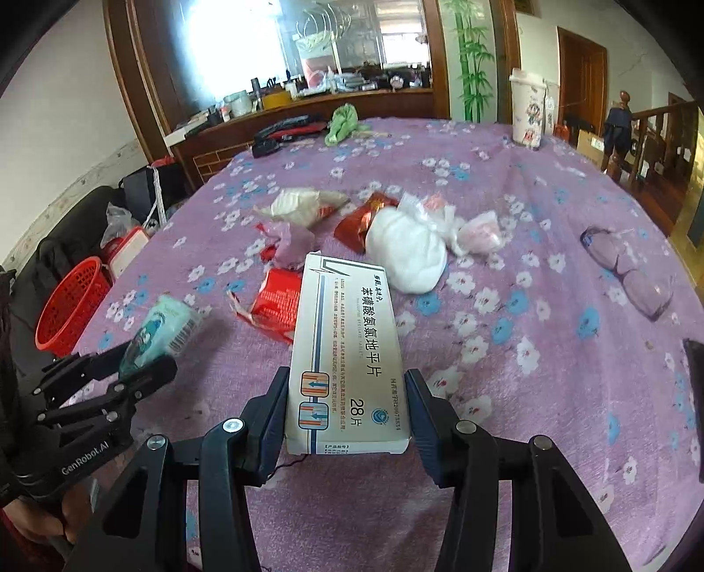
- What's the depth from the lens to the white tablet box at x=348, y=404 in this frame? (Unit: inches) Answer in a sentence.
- Measured from the camera, the white tablet box at x=348, y=404 is 4.1 in away.
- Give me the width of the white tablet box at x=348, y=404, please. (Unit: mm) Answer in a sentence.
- The physical width of the white tablet box at x=348, y=404 comes out to 48 mm.
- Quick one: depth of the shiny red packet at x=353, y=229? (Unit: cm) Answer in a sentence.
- The estimated depth of the shiny red packet at x=353, y=229 from the camera is 24.5 cm.
